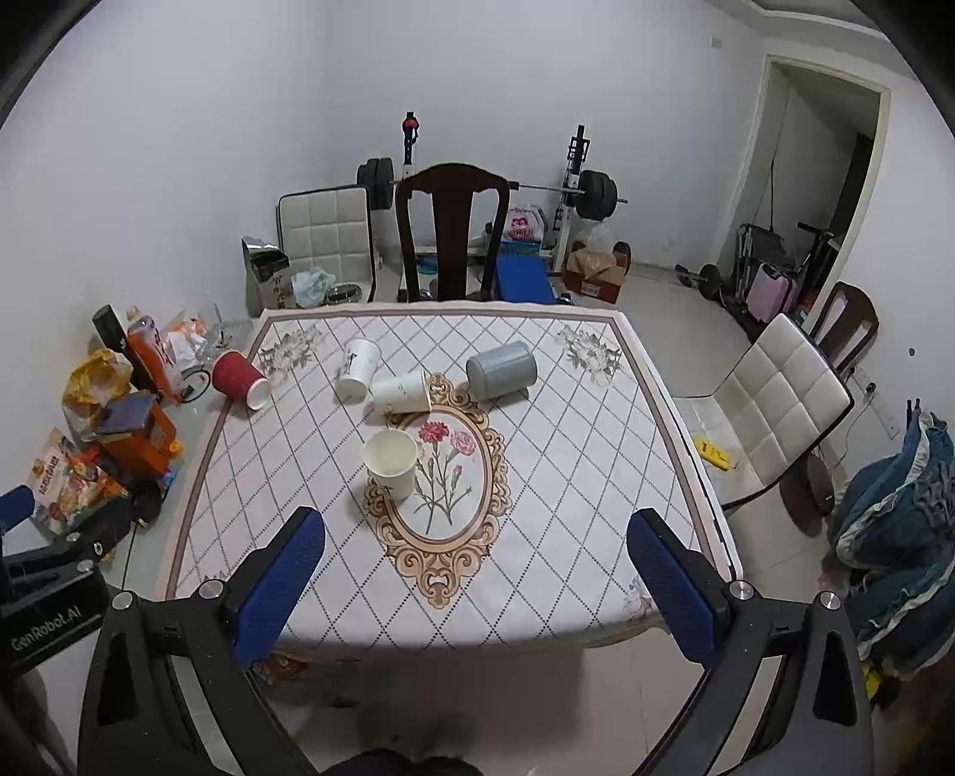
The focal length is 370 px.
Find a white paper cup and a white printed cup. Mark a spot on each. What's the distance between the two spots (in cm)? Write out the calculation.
White paper cup: at (391, 464), depth ≈ 47.4 cm
White printed cup: at (357, 370), depth ≈ 61.3 cm
Offset in the image plane ≈ 16.7 cm
Depth offset = 61.3 − 47.4 = 13.9 cm
Distance = √(offset in the image plane² + depth offset²) = √(16.7² + 13.9²) = 21.7 cm
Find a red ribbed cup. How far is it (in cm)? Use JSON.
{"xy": [239, 378], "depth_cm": 56.8}
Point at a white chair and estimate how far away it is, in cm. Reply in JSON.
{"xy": [782, 394], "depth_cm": 82.5}
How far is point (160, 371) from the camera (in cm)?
55.1
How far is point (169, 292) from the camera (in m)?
0.680
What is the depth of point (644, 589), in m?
0.434
